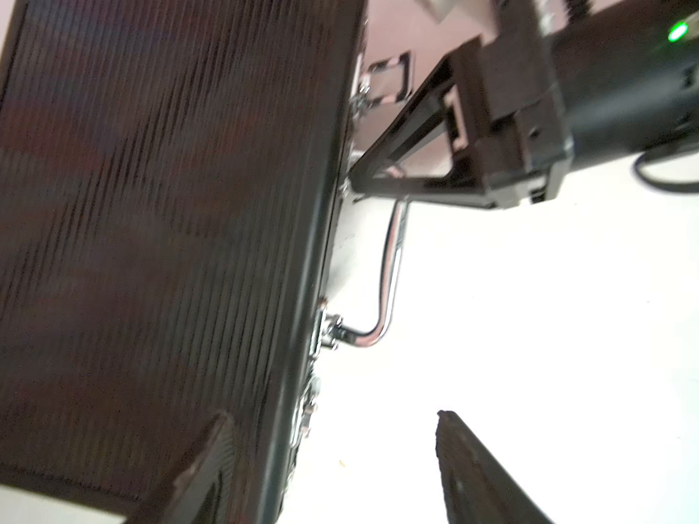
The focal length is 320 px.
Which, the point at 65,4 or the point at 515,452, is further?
the point at 515,452

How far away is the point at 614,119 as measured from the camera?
0.124 m

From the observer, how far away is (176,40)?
0.553 feet

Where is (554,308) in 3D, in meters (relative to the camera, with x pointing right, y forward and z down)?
(0.150, 0.249, 0.032)

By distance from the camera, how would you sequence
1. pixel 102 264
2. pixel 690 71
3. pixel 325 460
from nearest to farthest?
1. pixel 690 71
2. pixel 102 264
3. pixel 325 460

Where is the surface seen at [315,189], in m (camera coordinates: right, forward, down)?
(-0.018, 0.161, -0.034)

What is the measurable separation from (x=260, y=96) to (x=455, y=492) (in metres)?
0.176

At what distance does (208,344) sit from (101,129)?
0.412ft

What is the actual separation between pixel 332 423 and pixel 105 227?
18.6 cm

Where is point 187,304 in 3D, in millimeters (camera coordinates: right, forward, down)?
(-81, 156, 20)

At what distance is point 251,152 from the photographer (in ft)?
0.538

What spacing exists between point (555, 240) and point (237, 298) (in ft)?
0.763

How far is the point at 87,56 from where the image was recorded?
0.167 metres

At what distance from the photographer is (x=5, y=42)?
16.5cm

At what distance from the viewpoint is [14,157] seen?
16.4 cm

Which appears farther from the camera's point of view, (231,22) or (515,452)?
(515,452)

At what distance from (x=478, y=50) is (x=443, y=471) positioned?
0.476 feet

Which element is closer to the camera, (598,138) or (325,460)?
(598,138)

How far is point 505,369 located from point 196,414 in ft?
0.685

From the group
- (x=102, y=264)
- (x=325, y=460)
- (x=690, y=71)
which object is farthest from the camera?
(x=325, y=460)

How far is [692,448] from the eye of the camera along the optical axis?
0.252 meters

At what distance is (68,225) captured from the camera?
0.162m

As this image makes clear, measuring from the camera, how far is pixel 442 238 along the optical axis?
0.246m
